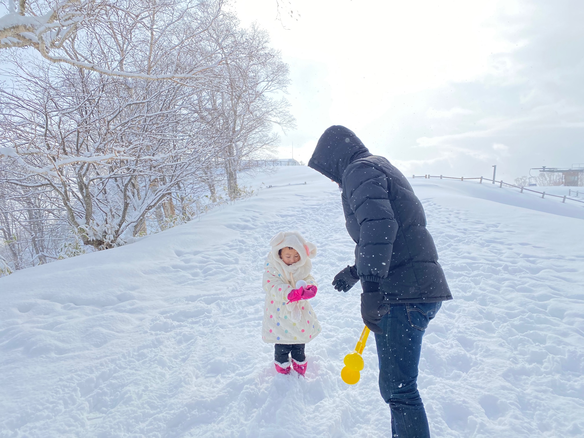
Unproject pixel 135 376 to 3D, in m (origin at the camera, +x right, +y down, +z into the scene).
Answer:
(-1.40, 1.40, 2.68)

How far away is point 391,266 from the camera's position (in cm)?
175

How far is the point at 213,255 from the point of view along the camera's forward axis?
6.05 meters

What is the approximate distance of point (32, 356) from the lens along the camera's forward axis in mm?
2824

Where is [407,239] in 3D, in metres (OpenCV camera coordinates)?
(0.66, 0.12, 1.73)

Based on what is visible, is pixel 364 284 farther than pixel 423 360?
No

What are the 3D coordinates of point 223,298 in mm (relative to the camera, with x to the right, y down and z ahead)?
(-989, 1150, 4371)

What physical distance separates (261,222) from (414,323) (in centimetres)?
685

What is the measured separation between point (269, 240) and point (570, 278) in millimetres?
5417

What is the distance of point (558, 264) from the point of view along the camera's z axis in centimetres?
513

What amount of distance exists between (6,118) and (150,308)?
453cm

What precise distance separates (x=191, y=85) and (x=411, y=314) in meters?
5.27

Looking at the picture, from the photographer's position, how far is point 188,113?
7.65m

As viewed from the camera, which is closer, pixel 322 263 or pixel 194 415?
pixel 194 415

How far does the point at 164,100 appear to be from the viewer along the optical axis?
717 centimetres

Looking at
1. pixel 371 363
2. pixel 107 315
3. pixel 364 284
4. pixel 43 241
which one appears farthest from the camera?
pixel 43 241

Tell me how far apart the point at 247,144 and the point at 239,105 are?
283cm

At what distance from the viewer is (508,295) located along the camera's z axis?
163 inches

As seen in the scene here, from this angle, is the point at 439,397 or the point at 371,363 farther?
the point at 371,363

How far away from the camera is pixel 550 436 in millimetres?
2098

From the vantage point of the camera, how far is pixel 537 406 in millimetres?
2355

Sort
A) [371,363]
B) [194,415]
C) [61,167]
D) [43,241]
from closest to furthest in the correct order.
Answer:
[194,415] → [371,363] → [61,167] → [43,241]

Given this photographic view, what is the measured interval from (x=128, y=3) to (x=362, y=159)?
5.52 meters
